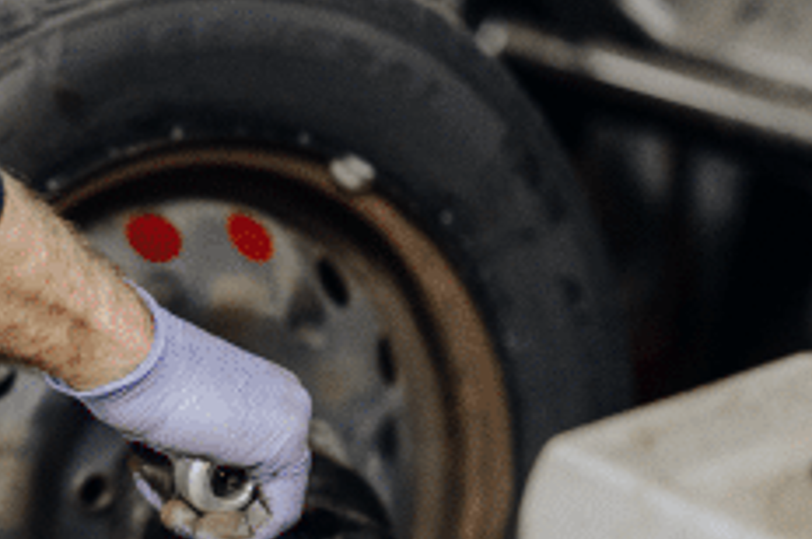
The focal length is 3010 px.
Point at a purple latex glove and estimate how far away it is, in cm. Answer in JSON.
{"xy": [211, 428], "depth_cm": 150.1}
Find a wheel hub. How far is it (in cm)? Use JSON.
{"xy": [75, 512], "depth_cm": 175.3}
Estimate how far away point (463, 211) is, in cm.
173.3
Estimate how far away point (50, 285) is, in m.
1.461
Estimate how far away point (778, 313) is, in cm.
227.8
